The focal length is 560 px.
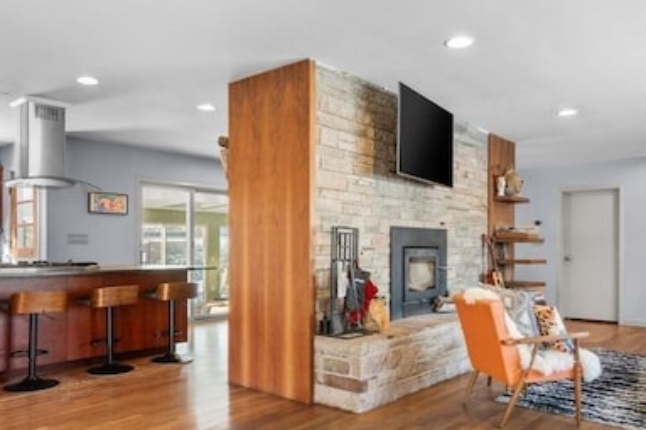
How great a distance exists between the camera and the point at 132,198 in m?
7.34

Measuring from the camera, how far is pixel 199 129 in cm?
626

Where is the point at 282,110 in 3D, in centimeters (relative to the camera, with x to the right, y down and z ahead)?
(-31, -76, 418)

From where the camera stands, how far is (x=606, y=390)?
14.4 feet

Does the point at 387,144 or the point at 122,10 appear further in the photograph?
the point at 387,144

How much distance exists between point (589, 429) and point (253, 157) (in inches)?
115

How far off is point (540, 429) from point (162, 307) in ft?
11.9

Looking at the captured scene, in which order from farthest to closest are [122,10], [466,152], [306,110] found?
[466,152], [306,110], [122,10]

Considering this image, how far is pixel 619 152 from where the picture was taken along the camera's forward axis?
25.7 ft

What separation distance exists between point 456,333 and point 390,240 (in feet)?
3.39

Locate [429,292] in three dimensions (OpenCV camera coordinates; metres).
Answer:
(1.01, 0.75, 5.43)

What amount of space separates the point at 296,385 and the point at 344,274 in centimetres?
88

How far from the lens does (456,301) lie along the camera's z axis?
3.82 metres

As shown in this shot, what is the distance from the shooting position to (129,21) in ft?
10.9

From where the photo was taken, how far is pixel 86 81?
4.51 metres

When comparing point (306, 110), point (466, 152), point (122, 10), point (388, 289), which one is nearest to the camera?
point (122, 10)

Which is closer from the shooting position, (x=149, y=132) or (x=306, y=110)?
(x=306, y=110)

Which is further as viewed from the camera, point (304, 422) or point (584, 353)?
point (584, 353)

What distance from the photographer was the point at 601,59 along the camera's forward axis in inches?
162

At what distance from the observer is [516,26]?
3467 millimetres

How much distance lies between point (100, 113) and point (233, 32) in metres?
2.69

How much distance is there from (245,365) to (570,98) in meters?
3.62

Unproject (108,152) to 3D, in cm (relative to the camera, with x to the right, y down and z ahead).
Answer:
(-275, -79, 709)
